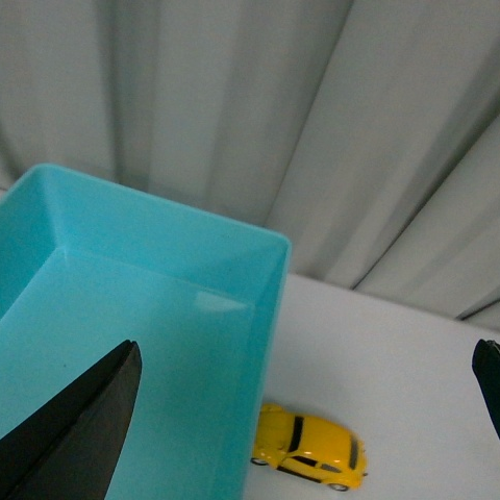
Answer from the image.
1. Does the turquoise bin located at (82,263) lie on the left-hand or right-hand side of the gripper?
left
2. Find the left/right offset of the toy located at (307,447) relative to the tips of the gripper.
0.026 metres to the right
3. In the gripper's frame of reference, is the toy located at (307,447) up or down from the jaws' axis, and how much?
0.228 metres down
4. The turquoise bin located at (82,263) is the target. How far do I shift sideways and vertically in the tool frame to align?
0.201 metres to the left and 0.157 metres down
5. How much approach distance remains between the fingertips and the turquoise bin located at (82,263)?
0.300 metres
